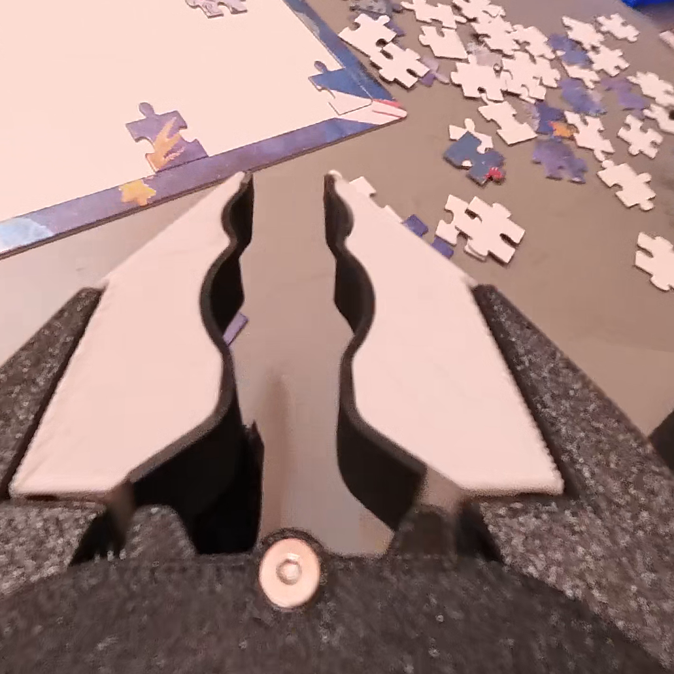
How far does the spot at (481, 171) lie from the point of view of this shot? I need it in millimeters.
286

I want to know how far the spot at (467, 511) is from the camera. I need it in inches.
2.7

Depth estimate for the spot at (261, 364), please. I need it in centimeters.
20.4

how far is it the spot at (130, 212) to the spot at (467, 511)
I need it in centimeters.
18.8

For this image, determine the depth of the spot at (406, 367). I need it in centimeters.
8.2

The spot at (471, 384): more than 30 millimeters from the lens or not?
yes

